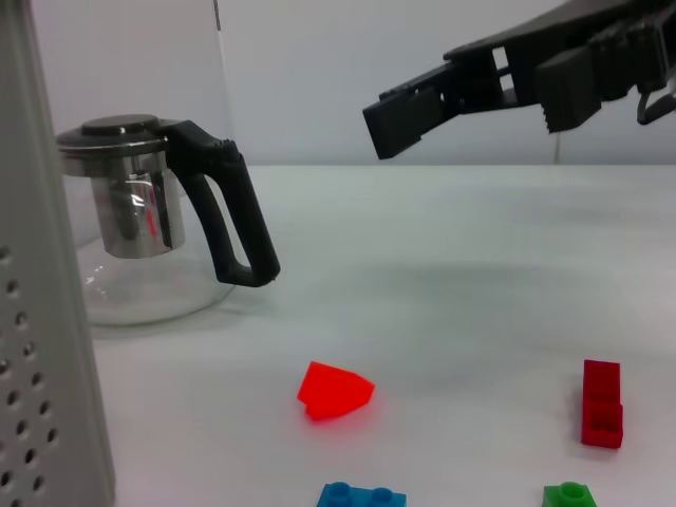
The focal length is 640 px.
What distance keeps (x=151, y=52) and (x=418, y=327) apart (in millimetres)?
440

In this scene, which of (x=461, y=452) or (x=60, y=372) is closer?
(x=60, y=372)

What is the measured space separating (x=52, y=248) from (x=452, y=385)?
0.201 metres

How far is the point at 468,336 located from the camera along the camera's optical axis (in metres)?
0.366

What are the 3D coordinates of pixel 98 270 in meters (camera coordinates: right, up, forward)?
(-0.170, -0.009, 0.471)

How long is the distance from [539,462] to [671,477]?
0.049 metres

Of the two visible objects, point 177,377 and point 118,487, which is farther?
point 177,377

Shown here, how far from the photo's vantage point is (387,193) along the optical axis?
656 mm

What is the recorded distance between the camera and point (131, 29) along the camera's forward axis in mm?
623

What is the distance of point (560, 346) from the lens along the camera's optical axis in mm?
348

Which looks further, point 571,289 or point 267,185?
point 267,185

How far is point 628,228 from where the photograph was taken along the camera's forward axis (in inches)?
20.02

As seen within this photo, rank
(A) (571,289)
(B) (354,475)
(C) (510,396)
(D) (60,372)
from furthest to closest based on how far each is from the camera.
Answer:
1. (A) (571,289)
2. (C) (510,396)
3. (B) (354,475)
4. (D) (60,372)

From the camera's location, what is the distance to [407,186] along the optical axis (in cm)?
67.5

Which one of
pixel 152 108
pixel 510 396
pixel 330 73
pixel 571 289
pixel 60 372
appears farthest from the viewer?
pixel 330 73

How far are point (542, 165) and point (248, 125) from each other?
14.21 inches

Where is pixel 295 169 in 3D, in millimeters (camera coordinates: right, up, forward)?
(-45, 109, 793)

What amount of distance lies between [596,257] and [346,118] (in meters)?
0.402

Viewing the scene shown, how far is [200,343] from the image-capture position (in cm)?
38.3

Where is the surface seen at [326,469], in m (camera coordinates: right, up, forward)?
(-0.002, -0.088, 0.270)

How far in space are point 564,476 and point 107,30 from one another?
53.3 centimetres

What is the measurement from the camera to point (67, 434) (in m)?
0.210

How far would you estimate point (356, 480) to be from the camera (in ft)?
0.862
